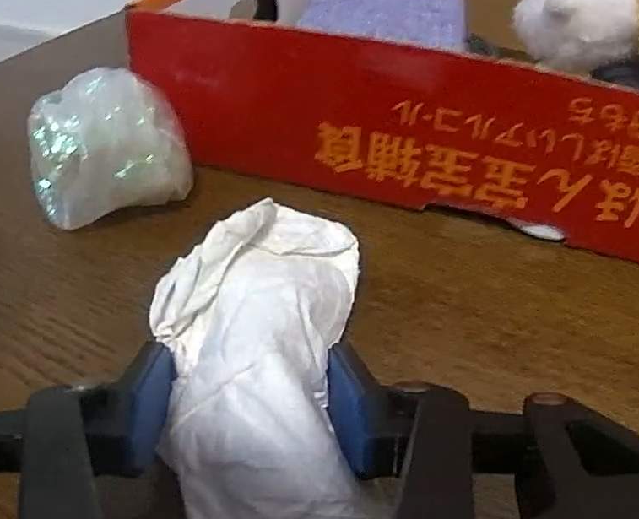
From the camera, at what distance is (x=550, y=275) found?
0.227 metres

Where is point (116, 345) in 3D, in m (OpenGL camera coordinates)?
(-0.063, -0.028, -0.190)

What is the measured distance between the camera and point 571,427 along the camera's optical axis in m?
0.086

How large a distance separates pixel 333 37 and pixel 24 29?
927mm

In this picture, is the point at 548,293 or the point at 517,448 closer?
the point at 517,448

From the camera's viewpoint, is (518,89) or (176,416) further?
(518,89)

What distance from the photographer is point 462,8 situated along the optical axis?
0.354 metres

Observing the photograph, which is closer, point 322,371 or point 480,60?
point 322,371

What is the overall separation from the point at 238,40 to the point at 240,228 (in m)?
0.106

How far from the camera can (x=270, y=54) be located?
0.754ft

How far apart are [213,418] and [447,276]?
129 mm

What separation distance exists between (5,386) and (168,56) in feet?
0.485

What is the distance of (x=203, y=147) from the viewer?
268mm

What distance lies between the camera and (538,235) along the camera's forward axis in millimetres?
242

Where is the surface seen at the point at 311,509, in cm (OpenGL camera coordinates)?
(-0.1, -4.5, -10.8)

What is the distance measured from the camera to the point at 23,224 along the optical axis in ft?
0.775

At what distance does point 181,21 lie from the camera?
232 mm

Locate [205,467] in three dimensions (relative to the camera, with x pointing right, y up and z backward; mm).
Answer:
(-21, -40, -115)

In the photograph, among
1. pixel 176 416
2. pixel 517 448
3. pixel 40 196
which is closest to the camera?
pixel 517 448

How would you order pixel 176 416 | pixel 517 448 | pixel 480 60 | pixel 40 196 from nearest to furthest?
pixel 517 448 → pixel 176 416 → pixel 480 60 → pixel 40 196

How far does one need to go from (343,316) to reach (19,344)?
0.107 m

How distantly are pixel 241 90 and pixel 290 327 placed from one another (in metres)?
0.138

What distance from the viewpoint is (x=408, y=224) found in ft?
0.814
